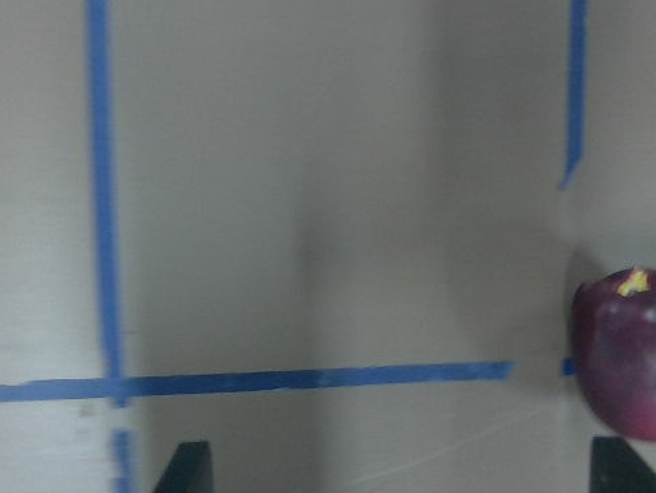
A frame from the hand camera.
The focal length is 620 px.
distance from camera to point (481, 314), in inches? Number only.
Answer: 13.2
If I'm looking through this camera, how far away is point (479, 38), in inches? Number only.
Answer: 12.5
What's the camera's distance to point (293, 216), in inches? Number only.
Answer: 12.5
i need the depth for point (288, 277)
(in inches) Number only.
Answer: 12.6
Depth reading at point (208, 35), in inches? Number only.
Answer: 11.9
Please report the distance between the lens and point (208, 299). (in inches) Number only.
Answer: 12.4
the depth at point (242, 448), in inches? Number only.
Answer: 12.8
